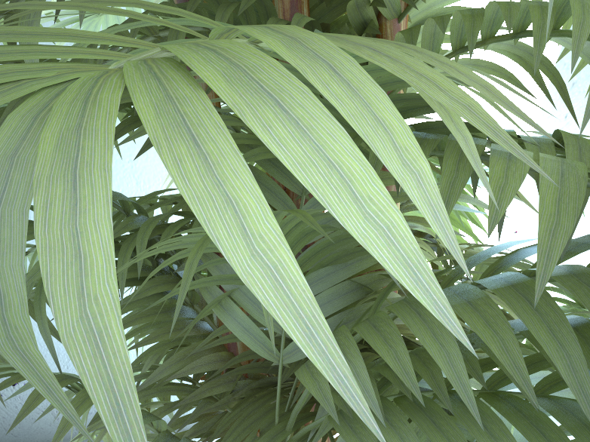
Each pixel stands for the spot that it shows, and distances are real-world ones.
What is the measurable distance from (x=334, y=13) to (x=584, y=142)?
0.26 m

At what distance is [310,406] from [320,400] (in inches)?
7.2

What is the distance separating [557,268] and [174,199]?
1.07 ft

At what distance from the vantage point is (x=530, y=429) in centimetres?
30

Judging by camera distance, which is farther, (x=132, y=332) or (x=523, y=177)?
(x=132, y=332)

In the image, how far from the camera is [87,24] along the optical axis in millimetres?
809

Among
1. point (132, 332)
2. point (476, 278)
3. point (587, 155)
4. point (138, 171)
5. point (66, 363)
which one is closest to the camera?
point (587, 155)

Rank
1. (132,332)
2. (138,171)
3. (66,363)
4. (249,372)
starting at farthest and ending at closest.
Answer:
(66,363), (138,171), (132,332), (249,372)

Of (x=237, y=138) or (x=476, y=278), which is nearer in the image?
(x=237, y=138)

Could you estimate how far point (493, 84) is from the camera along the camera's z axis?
6.38 ft

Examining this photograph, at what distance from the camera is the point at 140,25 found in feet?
0.81

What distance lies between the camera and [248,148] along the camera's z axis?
482 mm

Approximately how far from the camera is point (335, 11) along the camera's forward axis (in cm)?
52

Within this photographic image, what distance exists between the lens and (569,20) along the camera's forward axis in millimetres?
724

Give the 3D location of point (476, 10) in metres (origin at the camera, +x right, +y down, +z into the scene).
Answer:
(0.11, -0.12, 0.39)

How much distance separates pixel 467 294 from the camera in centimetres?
30

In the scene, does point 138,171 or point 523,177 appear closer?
point 523,177

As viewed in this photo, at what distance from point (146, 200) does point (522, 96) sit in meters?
0.38

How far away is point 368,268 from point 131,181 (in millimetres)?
1275

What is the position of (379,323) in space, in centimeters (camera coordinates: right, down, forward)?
(4, 5, 33)

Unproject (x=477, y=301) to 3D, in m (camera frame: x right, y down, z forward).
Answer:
(0.08, 0.04, 0.29)

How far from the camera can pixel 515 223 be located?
194 centimetres

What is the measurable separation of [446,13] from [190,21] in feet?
1.10
